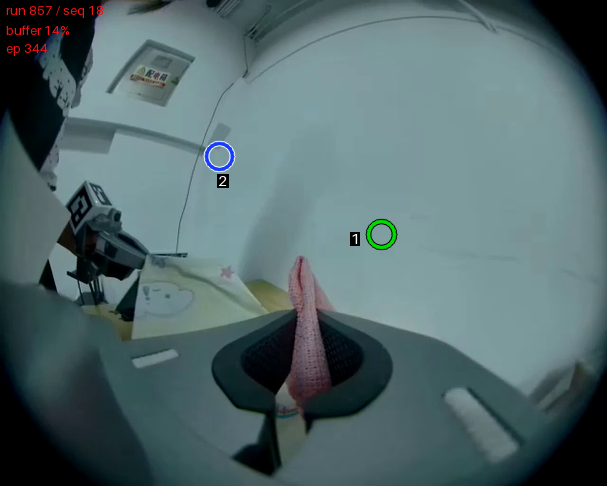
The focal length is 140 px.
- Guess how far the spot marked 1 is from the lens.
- About 12.6 inches
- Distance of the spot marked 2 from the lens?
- About 34.1 inches
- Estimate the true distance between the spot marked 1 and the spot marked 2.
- About 45.3 inches
